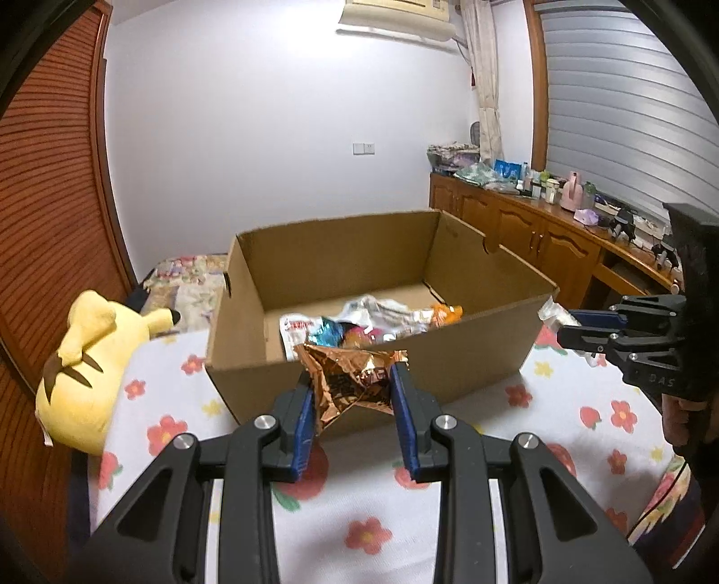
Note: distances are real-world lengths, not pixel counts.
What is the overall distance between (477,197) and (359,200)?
90.7 centimetres

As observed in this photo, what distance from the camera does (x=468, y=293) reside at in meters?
0.353

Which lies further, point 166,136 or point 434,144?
point 434,144

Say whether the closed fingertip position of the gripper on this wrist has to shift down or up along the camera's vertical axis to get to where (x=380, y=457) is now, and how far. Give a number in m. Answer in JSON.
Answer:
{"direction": "down", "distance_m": 0.108}

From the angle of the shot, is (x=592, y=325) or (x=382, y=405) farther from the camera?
(x=592, y=325)

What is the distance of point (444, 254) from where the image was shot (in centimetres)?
39.8

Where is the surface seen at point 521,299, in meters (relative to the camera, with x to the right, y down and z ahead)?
(0.180, 0.002, 0.266)

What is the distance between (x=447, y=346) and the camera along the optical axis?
0.194 meters

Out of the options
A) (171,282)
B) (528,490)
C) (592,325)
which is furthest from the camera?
(171,282)

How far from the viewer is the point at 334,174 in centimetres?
190.2

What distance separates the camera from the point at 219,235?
1.852 meters

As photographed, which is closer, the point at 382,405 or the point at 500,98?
the point at 382,405

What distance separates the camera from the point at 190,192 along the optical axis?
5.266 feet

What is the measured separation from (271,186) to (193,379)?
181.5cm

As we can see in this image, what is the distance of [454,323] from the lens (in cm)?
18.1

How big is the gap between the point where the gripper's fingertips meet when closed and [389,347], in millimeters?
47

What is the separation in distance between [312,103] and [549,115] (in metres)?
1.664

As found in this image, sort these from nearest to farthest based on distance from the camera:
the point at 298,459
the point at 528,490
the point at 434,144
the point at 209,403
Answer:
the point at 528,490 → the point at 298,459 → the point at 209,403 → the point at 434,144

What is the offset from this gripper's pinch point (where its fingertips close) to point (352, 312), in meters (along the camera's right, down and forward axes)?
(-0.008, -0.015, 0.238)

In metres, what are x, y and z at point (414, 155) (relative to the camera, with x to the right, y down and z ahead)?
(0.455, -1.145, 1.986)

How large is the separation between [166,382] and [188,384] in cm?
3.6

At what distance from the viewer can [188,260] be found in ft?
3.708

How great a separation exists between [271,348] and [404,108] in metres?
2.134

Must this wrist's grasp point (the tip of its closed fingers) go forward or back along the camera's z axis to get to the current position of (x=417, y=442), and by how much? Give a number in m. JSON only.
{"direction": "back", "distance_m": 0.059}

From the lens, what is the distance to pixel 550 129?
1.275m

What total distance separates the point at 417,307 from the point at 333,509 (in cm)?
29.7

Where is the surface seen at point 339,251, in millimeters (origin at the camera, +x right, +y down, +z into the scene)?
(-25, -65, 386)
